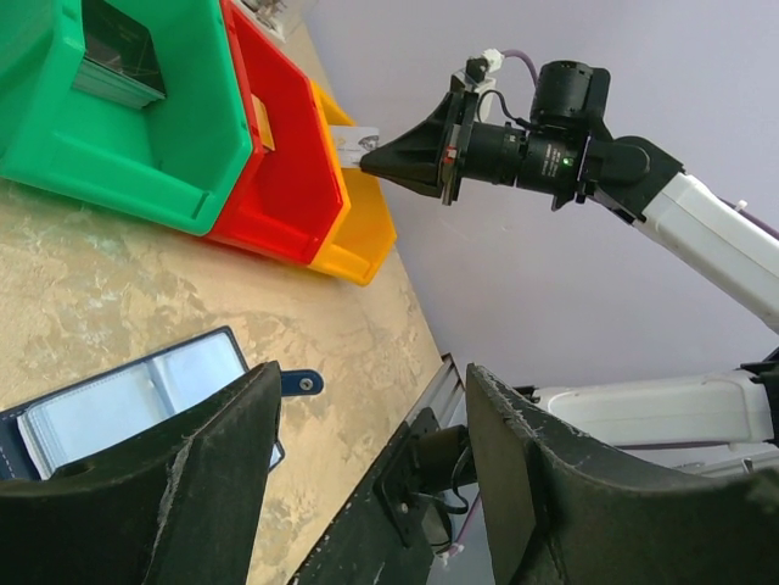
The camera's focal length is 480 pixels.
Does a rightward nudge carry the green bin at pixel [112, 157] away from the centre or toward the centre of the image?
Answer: toward the centre
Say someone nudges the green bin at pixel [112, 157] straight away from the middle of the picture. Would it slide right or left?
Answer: left
